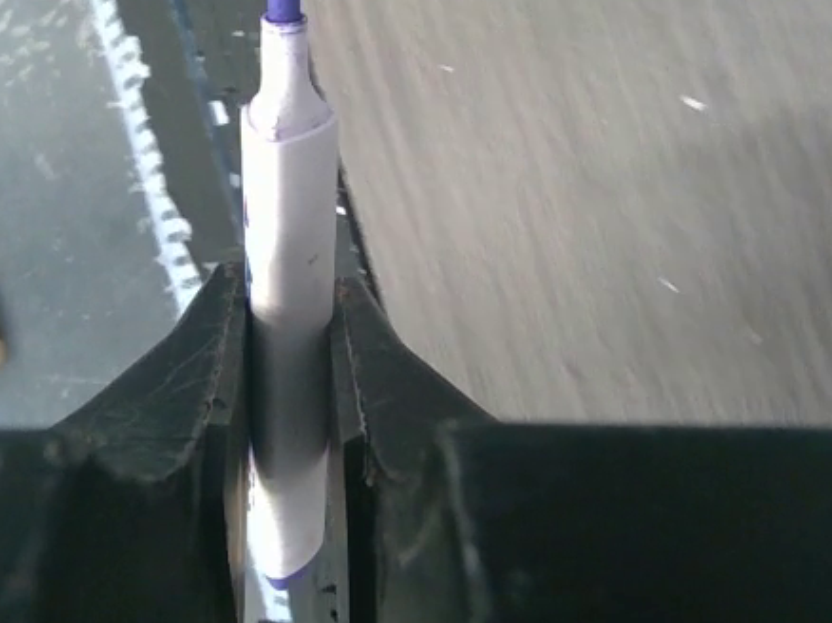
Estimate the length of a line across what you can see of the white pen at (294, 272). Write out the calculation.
Physical size ≈ 1.2 cm
Endpoints: (249, 272), (335, 272)
Size in the image = 335 - 249 = 86 px
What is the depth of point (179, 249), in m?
0.387
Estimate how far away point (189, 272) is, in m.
0.383
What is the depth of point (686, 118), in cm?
21.0
